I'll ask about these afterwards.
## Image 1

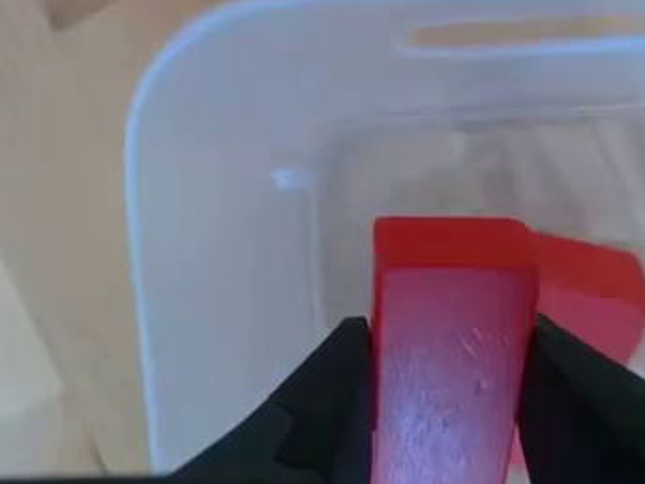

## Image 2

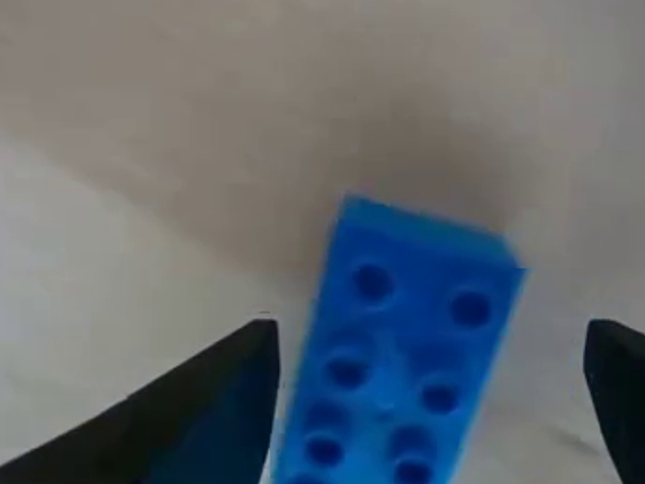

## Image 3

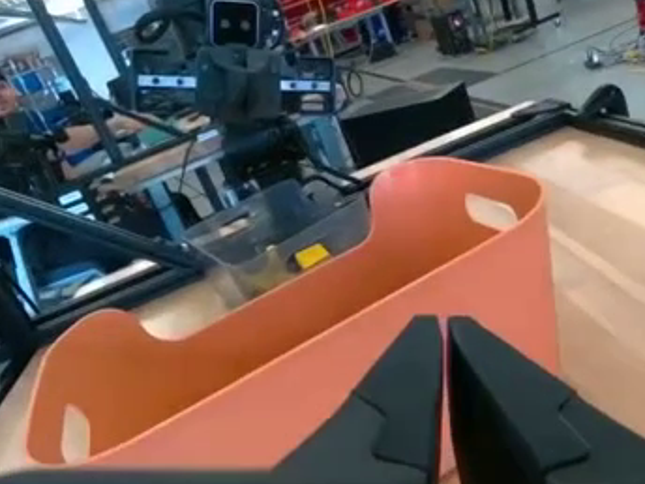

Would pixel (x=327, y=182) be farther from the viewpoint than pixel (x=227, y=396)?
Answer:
yes
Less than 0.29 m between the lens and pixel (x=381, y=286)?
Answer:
no
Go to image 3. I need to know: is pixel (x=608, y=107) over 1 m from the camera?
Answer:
no
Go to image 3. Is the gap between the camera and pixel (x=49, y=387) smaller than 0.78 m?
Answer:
yes
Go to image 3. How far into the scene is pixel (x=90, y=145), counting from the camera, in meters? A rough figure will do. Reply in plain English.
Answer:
Estimated at 2.21 m.
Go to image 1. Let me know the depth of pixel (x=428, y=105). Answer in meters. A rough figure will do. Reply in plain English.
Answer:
That's 0.17 m.
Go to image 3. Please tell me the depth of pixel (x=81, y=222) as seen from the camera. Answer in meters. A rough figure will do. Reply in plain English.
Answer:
Roughly 0.72 m.
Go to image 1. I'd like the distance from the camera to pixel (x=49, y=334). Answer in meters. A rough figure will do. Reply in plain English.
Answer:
Its depth is about 0.19 m.
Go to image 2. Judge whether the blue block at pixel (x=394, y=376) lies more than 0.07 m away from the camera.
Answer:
yes
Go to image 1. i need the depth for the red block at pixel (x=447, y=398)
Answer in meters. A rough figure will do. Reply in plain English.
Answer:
Close to 0.09 m.
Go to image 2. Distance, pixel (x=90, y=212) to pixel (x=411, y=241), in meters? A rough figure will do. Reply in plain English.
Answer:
Approximately 0.07 m.
